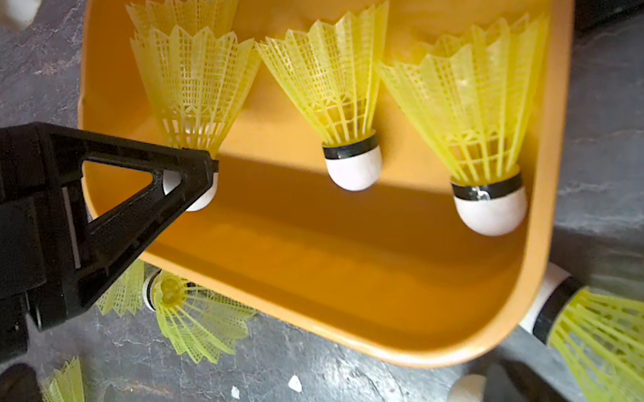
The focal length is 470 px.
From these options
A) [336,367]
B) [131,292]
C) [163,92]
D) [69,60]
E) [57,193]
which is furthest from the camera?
[69,60]

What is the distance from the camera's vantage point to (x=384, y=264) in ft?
0.800

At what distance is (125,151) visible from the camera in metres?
0.177

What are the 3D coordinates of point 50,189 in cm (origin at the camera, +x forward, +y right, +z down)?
(15.1, -9.2, -0.4)

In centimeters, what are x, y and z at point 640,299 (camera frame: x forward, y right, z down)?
(20.3, 11.8, 3.2)

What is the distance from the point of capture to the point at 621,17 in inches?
7.01

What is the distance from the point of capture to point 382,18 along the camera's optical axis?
0.202 meters

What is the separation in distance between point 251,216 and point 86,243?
0.414ft

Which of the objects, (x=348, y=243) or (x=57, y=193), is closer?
(x=57, y=193)

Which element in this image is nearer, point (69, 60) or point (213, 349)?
point (213, 349)

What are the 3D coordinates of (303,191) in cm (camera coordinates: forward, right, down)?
(26.7, -1.2, -0.6)

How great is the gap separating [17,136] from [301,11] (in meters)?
0.161

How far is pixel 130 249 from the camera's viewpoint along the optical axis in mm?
184

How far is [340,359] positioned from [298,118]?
0.407 feet

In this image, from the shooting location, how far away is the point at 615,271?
20.6 centimetres

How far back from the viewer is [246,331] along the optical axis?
303 millimetres

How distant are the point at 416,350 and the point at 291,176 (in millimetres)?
120

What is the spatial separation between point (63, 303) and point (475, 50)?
0.523 feet

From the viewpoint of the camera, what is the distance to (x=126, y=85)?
0.909 ft

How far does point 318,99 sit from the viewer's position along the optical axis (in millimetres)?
213

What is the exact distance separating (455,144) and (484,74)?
0.031 m

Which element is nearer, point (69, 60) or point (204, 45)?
point (204, 45)

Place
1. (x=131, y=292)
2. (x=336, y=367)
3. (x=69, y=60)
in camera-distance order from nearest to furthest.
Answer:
(x=336, y=367)
(x=131, y=292)
(x=69, y=60)
